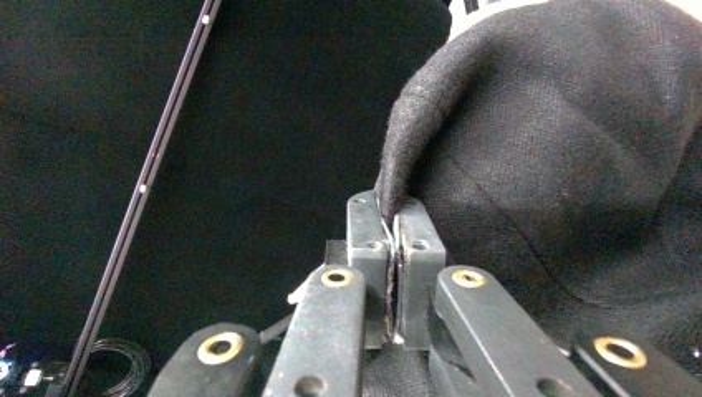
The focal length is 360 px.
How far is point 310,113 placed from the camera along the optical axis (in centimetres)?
124.9

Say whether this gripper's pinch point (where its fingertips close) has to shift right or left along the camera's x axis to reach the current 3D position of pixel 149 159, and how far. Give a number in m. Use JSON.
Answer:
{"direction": "left", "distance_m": 0.605}

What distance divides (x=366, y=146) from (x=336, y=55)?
0.339 m

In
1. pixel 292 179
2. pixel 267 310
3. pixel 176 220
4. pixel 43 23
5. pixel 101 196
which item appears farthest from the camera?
pixel 267 310

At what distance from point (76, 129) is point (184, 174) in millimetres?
300

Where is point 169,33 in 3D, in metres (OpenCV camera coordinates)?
(-0.515, -0.469, 1.020)

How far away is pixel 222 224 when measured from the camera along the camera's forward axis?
123.3 cm

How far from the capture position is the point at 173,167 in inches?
44.18

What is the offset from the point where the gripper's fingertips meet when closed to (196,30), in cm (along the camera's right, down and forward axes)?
(-45.5, -49.2, 92.2)

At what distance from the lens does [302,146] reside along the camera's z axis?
49.89 inches

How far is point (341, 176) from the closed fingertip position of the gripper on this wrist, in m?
1.247

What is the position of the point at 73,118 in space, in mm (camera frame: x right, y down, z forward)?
(-762, -220, 983)

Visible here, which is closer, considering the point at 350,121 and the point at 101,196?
the point at 101,196

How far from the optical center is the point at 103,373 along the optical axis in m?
1.218

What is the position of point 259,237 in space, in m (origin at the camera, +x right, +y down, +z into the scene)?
(-0.328, 0.142, 1.296)

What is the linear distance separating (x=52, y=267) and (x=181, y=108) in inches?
23.85

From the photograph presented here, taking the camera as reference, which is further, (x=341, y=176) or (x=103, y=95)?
(x=341, y=176)

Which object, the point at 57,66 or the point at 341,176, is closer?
the point at 57,66

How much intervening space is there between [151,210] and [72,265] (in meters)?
0.273

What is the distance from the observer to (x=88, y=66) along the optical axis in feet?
3.171

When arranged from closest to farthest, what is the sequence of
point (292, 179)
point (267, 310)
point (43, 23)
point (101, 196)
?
point (43, 23) → point (101, 196) → point (292, 179) → point (267, 310)

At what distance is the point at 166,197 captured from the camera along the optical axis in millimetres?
1139

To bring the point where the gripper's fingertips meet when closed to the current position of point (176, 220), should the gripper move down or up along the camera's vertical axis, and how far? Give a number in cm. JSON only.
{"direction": "down", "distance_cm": 6.8}

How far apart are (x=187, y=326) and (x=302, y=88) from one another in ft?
3.071

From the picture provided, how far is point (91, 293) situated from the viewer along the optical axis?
44.09 inches

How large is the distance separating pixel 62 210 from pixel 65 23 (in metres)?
0.508

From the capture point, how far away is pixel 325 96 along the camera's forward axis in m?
1.254
